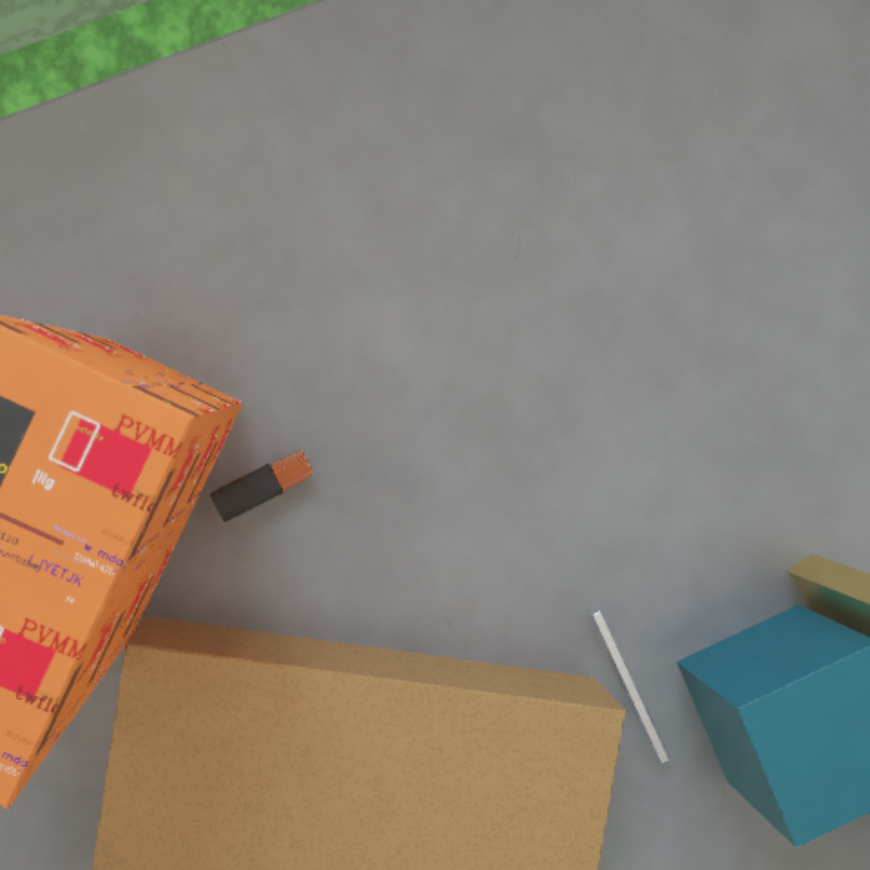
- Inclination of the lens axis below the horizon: 82 deg
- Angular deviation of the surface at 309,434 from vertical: 90 deg
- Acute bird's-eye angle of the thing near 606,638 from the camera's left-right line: 65 deg
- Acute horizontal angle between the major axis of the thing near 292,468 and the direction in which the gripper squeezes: 27 deg
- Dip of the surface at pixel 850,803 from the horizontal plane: 0 deg
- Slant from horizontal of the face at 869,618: 90 deg
